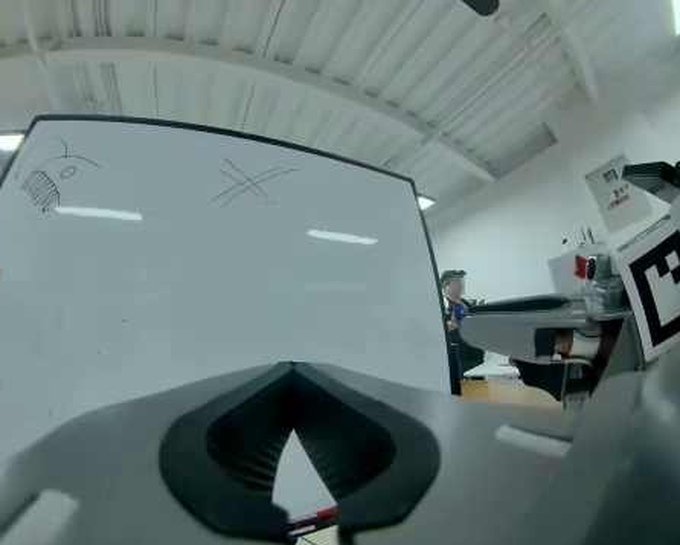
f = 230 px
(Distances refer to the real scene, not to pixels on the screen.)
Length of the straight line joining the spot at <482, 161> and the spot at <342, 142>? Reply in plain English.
2.11 m or so.

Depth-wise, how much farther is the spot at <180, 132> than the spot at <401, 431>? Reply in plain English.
Close to 0.34 m.

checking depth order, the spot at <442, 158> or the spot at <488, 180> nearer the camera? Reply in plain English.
It's the spot at <442, 158>.

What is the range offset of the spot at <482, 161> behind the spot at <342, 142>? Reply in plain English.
By about 0.66 m.

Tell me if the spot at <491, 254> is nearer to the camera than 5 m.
yes

